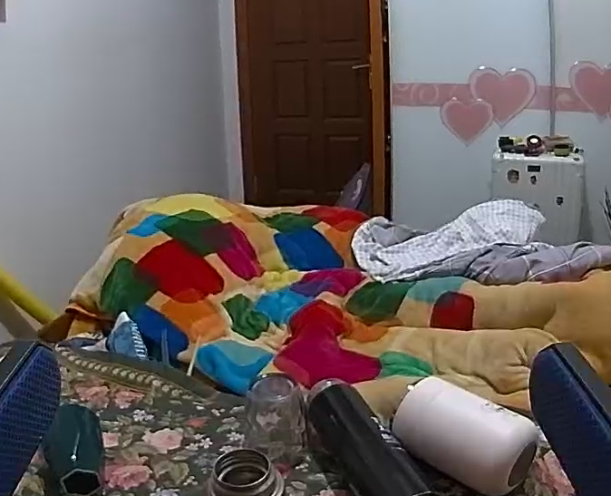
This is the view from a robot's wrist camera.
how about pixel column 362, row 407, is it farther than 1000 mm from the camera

No

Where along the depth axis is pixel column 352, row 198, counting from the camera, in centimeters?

Approx. 292.3 cm

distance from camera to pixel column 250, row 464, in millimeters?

Approx. 411 mm

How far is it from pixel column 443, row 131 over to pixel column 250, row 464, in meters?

Approx. 2.139 m

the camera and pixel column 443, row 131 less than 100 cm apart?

No

